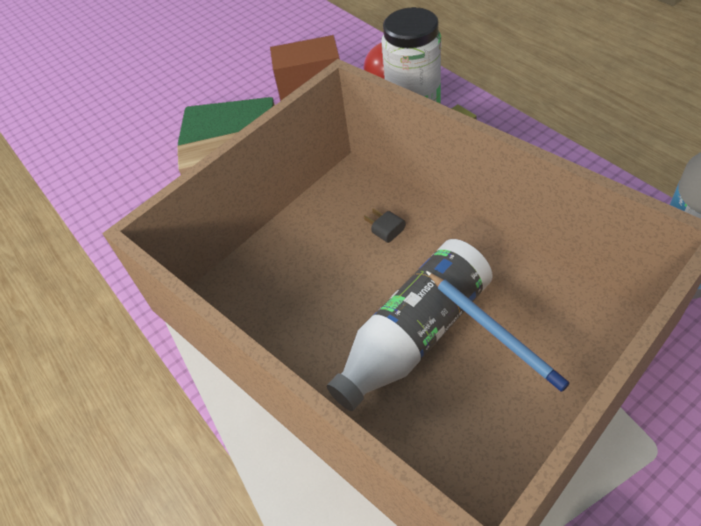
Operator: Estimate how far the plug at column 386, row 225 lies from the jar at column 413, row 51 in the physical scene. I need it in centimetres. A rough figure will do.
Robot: 19 centimetres.
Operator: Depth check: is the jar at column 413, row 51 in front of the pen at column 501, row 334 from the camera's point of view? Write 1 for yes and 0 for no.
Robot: 0
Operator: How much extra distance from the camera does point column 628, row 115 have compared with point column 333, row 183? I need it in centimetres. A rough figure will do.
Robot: 103 centimetres.
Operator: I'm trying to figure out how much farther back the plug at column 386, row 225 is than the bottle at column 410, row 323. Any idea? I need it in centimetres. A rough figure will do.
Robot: 12 centimetres.
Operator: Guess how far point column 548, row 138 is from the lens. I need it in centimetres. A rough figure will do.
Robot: 72 centimetres.
